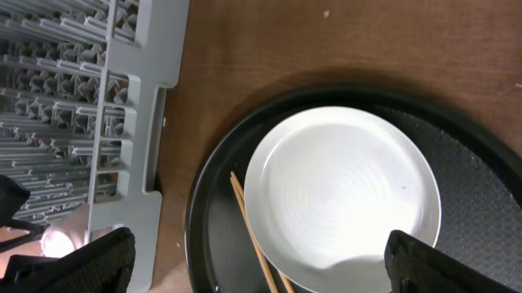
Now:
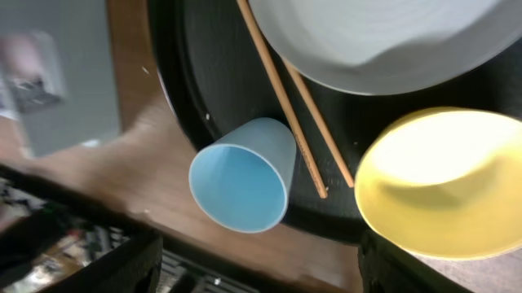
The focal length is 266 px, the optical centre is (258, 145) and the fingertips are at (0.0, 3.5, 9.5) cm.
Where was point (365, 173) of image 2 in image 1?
out of view
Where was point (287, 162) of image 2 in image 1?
out of view
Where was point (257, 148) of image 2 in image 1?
out of view
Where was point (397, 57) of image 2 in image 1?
[346, 270]
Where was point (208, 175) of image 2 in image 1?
out of view
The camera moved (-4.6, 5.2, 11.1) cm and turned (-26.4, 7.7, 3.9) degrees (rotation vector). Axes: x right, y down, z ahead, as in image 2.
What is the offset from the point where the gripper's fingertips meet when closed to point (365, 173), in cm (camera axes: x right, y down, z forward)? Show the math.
Match in image 1: out of view, so can't triangulate
Estimated depth ~ 21.2 cm
Right of the camera = (x - centre x) * depth / focal length = (365 - 258) * 21.2 / 266 = 8.5 cm
Down from the camera = (y - centre y) * depth / focal length = (173 - 145) * 21.2 / 266 = 2.2 cm
From the fingertips = (right, down, depth) - fingertips = (8.5, 2.2, 21.2) - (0.0, 3.5, 9.5) = (8.5, -1.3, 11.7) cm
Is that point where the fingertips would close? no
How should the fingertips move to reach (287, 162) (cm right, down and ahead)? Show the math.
Match in image 1: out of view, so can't triangulate
Estimated depth ~ 21.1 cm
Right of the camera = (x - centre x) * depth / focal length = (287 - 258) * 21.1 / 266 = 2.3 cm
Down from the camera = (y - centre y) * depth / focal length = (162 - 145) * 21.1 / 266 = 1.3 cm
From the fingertips = (right, down, depth) - fingertips = (2.3, 1.3, 21.1) - (0.0, 3.5, 9.5) = (2.3, -2.2, 11.6) cm
Is that point where the fingertips would close? no
